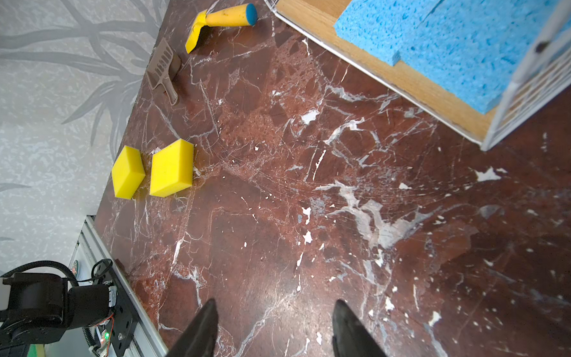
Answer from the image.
* **pixel x=383, y=188 rearward offset from pixel x=474, y=78:** 0.04 metres.
* **line length pixel x=259, y=233 to pixel x=383, y=188:** 0.14 metres.
* **Euclidean pixel x=402, y=130–pixel x=461, y=98:** 0.04 metres.
* **distant one of pixel x=128, y=251, pixel x=461, y=98:** Pixel x=128, y=251.
* **estimated depth of pixel x=470, y=328:** 0.15 metres.
* **how much farther pixel x=259, y=233 is than pixel x=402, y=130:** 0.06 metres.
